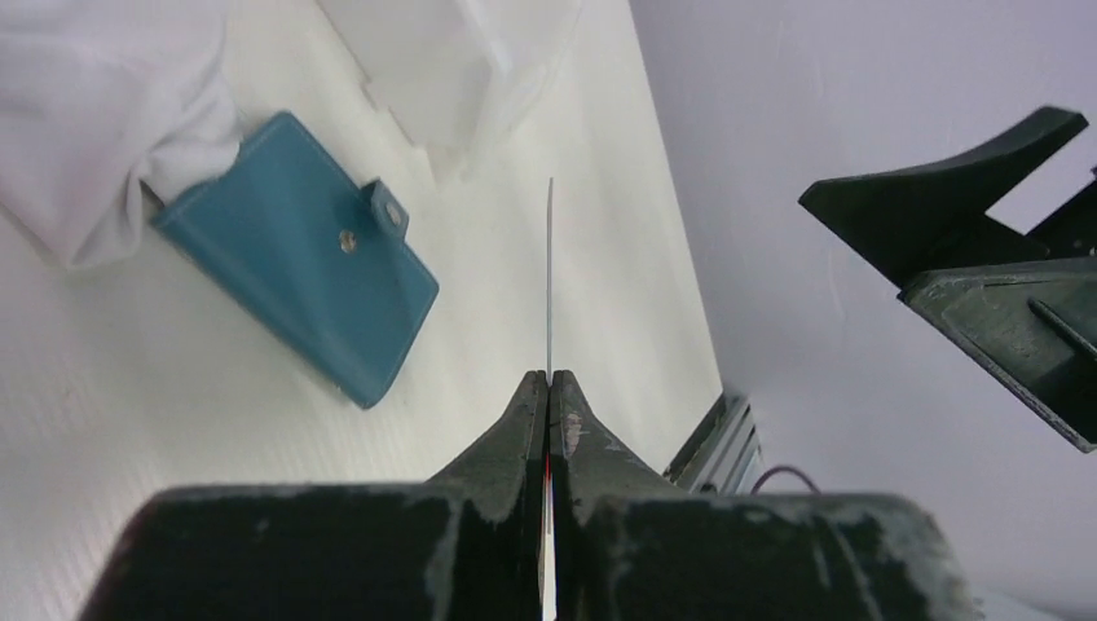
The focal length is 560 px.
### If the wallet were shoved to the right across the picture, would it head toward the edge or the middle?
the middle

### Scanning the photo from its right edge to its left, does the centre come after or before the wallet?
before

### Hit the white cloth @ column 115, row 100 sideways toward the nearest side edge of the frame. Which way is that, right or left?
left

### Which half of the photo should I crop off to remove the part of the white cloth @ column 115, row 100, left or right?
left

